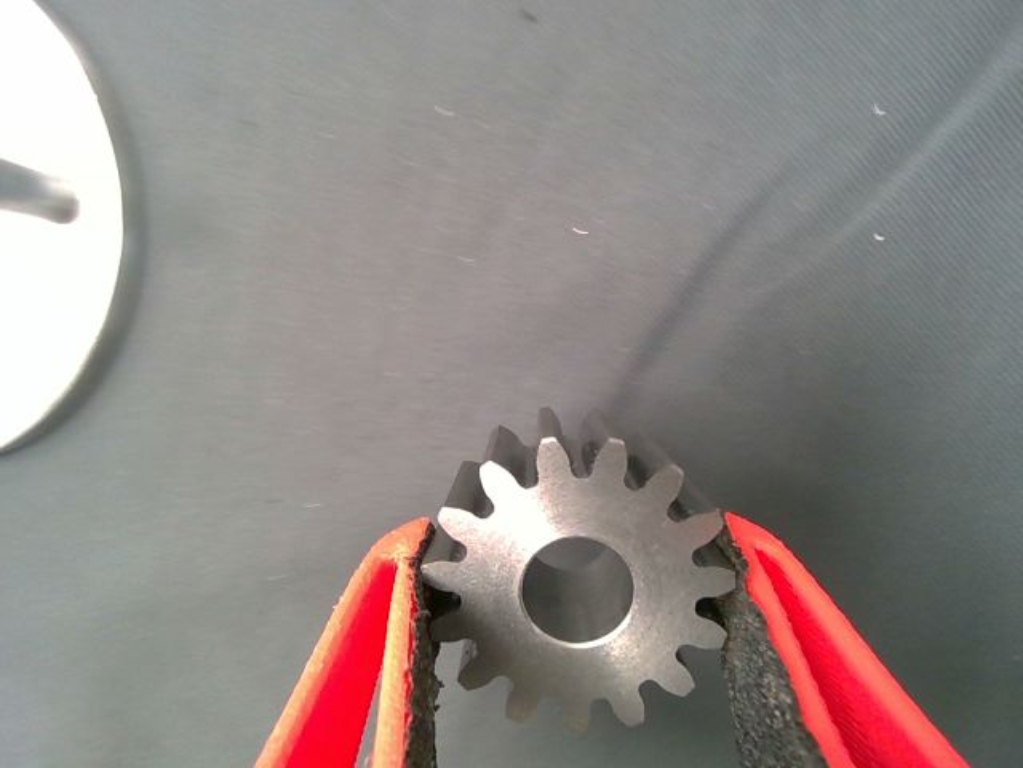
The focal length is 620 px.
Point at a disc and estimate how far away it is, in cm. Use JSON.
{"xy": [48, 240], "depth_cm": 15.6}
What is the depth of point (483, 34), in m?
0.134
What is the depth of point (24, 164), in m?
0.155
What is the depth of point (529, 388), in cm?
14.2
